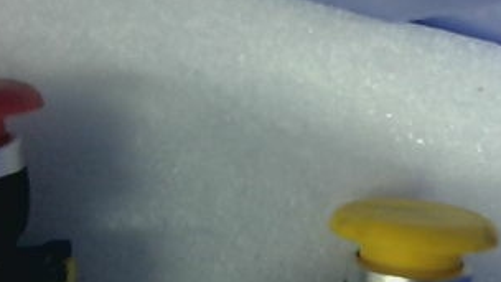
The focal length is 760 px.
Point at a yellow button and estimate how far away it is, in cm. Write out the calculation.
Position in the image: (419, 239)
Endpoints: (332, 228), (491, 248)
Size in pixels = sqrt((491 - 332)^2 + (248 - 228)^2) = 160 px
Actual size ≈ 3.5 cm
Distance from the camera = focal length * actual size / size in pixels = 760 * 3.5 / 160 = 16.6 cm
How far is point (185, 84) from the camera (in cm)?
17.9
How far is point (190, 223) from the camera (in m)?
0.183
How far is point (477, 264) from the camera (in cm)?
20.2
